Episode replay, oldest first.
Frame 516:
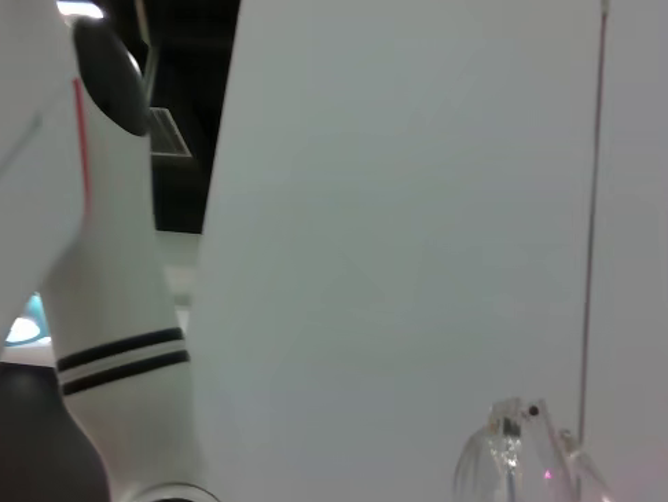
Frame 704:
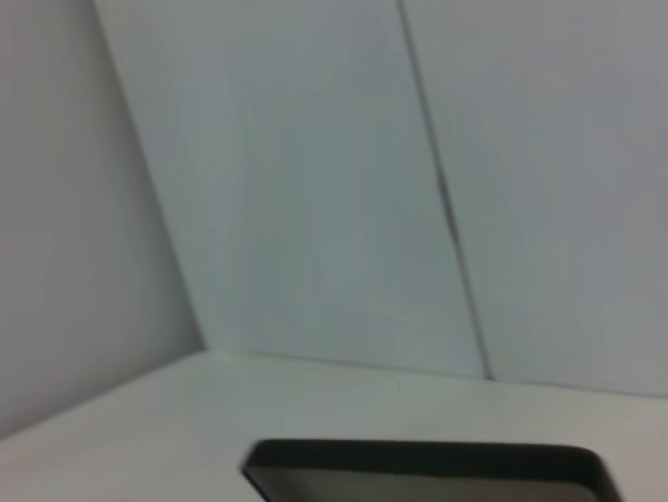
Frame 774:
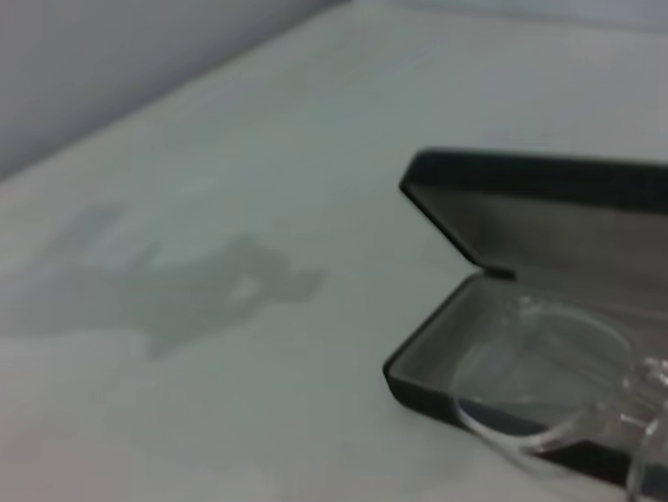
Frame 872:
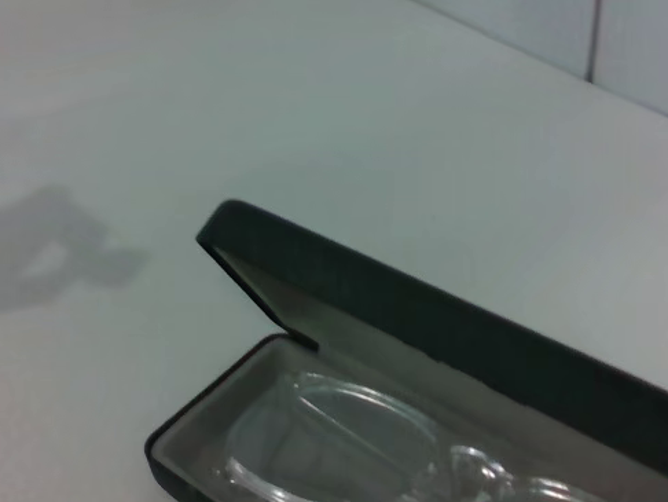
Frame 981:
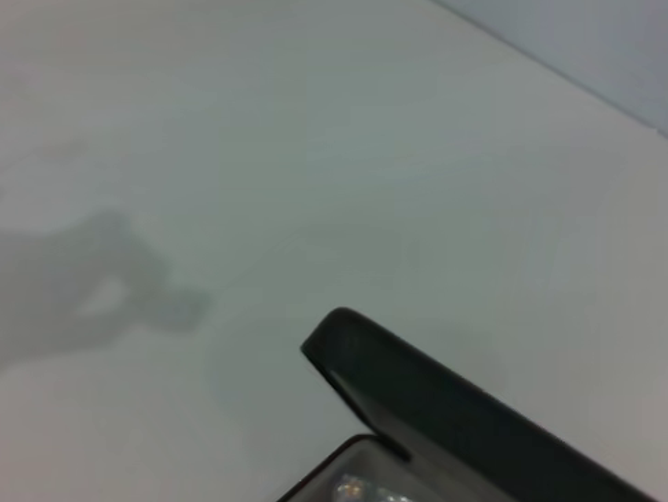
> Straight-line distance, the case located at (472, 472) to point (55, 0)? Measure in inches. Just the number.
19.3
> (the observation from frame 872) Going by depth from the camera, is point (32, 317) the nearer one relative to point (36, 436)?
no
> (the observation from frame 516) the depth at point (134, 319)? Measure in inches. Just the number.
16.5
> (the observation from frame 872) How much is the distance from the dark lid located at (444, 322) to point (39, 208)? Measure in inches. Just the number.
10.0
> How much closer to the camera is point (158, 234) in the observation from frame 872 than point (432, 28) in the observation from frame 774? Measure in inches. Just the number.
11.5
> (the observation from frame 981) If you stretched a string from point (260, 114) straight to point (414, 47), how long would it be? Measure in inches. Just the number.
4.5
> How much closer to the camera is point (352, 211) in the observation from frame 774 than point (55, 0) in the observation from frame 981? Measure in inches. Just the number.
4.6
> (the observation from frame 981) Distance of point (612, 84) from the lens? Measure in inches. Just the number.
17.2
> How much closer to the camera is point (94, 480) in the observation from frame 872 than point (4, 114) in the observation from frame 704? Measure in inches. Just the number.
20.1
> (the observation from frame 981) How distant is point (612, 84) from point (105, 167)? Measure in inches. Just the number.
10.2
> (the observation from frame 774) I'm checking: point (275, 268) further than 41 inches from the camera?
no
